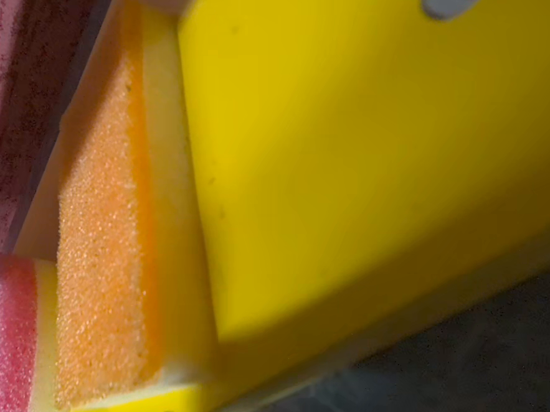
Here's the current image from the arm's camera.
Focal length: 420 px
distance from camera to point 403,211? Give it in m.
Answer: I'd say 0.08 meters.
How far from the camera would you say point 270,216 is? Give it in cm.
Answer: It's about 9 centimeters away.
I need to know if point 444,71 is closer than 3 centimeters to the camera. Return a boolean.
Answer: false
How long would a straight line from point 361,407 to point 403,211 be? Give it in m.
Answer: About 0.04 meters.
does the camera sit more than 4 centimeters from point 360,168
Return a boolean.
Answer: true
